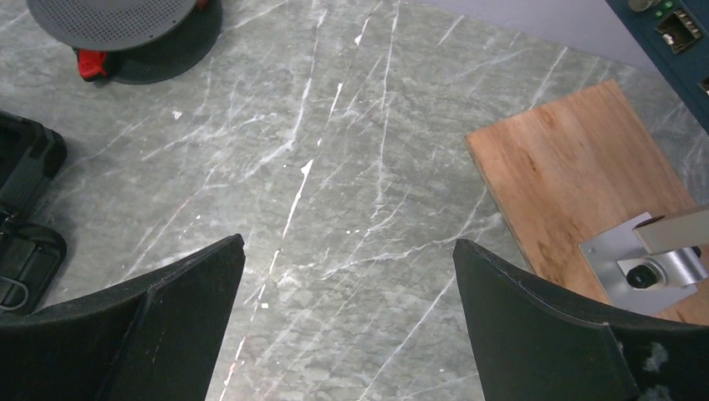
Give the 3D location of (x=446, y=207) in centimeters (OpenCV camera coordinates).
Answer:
(10.2, 1.0, 43.3)

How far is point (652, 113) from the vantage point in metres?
0.479

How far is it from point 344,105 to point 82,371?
0.425m

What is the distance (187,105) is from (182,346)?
422mm

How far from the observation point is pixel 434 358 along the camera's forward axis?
389 mm

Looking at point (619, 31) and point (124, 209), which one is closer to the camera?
point (124, 209)

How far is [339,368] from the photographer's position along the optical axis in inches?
15.08

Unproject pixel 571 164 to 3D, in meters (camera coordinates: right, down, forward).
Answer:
(0.257, -0.042, 0.441)

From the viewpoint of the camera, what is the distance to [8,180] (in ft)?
1.198

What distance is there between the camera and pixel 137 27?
1.317ft

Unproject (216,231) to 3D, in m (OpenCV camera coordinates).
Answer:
(-0.165, 0.038, 0.414)

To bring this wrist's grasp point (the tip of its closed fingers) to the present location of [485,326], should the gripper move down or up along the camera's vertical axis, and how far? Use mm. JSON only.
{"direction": "down", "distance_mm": 21}

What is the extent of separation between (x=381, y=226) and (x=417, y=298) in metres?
0.090

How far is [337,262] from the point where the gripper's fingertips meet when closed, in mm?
268

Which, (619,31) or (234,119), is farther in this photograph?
(619,31)

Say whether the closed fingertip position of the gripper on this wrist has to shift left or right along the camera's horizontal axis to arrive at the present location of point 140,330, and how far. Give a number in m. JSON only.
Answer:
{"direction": "left", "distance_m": 0.044}

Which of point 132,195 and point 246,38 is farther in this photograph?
point 246,38

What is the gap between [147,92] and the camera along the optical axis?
0.455 meters

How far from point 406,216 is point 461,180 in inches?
3.22

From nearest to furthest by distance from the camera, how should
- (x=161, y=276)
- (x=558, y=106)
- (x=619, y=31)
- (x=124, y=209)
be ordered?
1. (x=161, y=276)
2. (x=124, y=209)
3. (x=558, y=106)
4. (x=619, y=31)

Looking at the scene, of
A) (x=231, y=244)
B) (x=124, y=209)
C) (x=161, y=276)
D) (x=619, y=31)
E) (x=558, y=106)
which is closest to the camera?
(x=161, y=276)

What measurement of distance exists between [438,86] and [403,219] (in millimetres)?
185

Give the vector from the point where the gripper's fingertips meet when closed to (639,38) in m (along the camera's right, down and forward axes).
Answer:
(0.134, -0.093, 0.017)

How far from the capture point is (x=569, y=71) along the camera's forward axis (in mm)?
489

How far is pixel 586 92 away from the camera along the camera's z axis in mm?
468

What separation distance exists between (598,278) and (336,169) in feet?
1.064

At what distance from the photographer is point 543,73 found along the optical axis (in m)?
0.487
